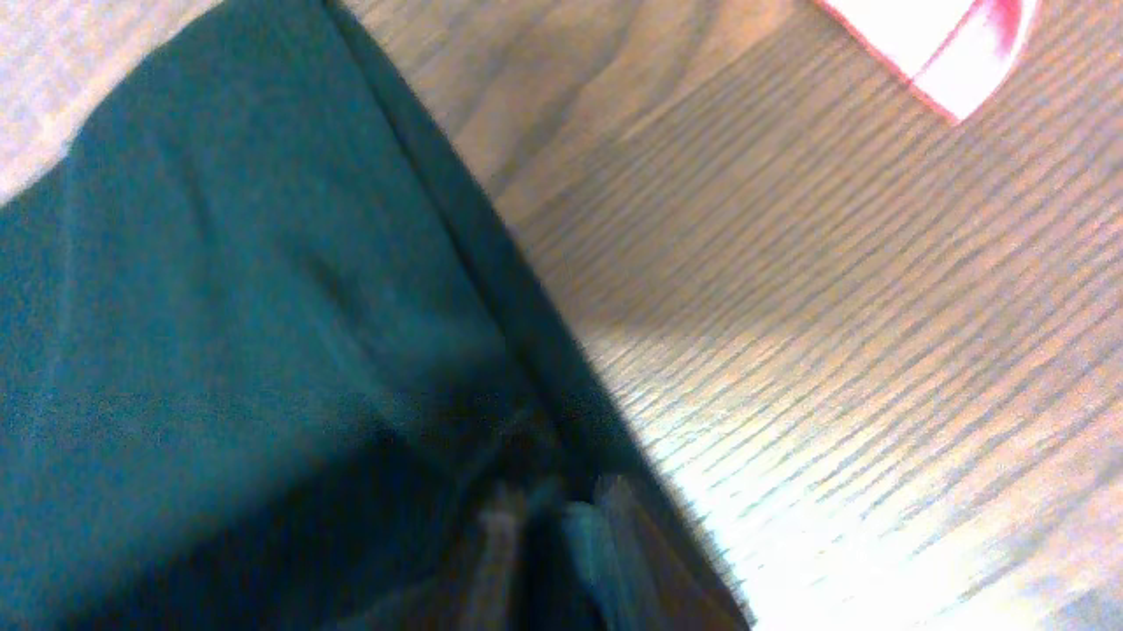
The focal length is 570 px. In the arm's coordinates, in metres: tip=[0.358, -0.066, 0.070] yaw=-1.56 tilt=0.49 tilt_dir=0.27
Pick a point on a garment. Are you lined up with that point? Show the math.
Garment: pixel (299, 368)
Spot straight below the gripper: (591, 438)
Offset right in the picture: about -0.095 m
Offset up in the picture: about 0.020 m
Picture right, in the arm's axes = (cos(yaw), sin(yaw)) = (cos(-1.56), sin(-1.56)) = (0.011, -1.000)
Picture up, in the arm's axes = (-sin(yaw), cos(yaw)) = (1.000, 0.011)
Move = offset right * picture right + offset up * picture up = -0.095 * (0.011, -1.000) + 0.020 * (1.000, 0.011) = (0.019, 0.095) m
New position = tip + move = (0.358, -0.066) + (0.019, 0.095) = (0.377, 0.029) m
Distance to move = sqrt(0.019^2 + 0.095^2) = 0.097 m
Lined up (within 0.02 m)? 0.097 >= 0.02, so no
